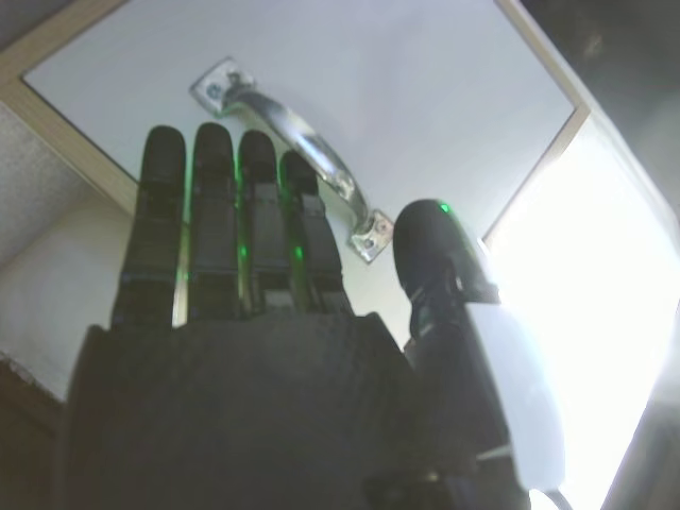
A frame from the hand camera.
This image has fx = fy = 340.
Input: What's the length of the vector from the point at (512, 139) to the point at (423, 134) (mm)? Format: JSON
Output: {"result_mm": 76}
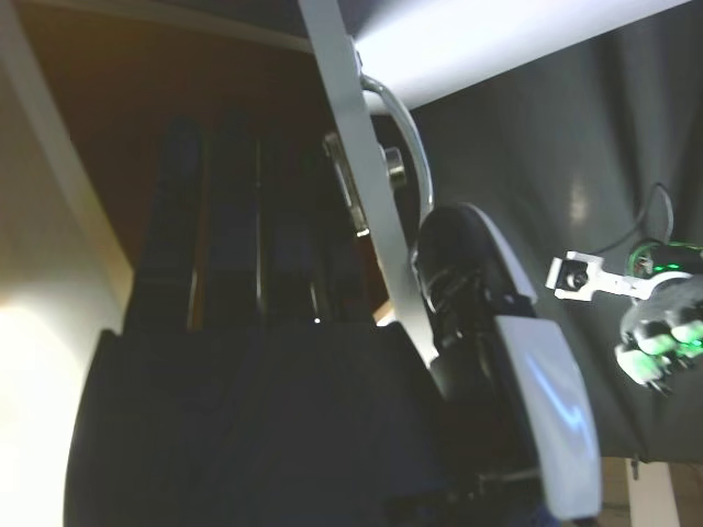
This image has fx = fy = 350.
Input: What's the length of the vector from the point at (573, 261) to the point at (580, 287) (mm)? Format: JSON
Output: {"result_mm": 30}
